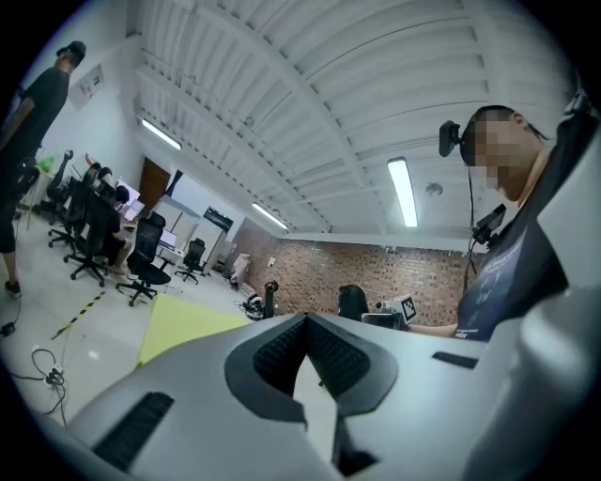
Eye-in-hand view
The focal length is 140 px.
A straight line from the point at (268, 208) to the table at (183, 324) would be 4.0 meters long.
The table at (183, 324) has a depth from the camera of 0.5 meters.
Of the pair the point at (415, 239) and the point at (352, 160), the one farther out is the point at (415, 239).
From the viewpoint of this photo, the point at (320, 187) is 2.6 meters away.
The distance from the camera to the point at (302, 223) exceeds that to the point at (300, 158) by 2.3 meters.
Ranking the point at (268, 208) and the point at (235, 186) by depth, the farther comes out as the point at (268, 208).
